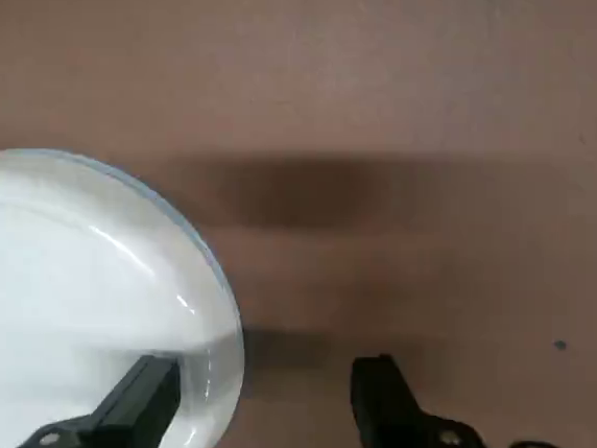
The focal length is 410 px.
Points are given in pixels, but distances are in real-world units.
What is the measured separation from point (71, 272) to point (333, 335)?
0.110 meters

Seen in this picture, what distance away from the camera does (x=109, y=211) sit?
14.9cm

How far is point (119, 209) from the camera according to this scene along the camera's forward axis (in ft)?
0.498

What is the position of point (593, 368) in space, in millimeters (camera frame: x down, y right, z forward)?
(62, 127, 173)

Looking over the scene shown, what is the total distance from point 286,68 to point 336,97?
0.022m

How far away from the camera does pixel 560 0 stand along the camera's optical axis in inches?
5.68

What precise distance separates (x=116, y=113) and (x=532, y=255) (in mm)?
180

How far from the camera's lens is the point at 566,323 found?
0.169 metres

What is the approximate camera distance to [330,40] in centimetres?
15.3

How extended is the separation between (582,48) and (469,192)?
0.063 metres

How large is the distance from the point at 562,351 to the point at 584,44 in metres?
0.122

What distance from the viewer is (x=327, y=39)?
15.3cm

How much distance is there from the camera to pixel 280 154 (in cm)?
16.3

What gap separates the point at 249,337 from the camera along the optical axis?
183 mm

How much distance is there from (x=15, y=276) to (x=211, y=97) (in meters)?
0.103

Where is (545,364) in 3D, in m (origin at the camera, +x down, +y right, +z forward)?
(0.061, 0.108, 0.174)

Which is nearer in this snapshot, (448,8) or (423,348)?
(448,8)

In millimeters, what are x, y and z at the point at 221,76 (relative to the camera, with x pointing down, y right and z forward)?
(-58, -30, 159)

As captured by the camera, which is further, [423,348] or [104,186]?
[423,348]

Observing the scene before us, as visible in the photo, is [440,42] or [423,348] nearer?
[440,42]

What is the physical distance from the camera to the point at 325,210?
0.547 feet
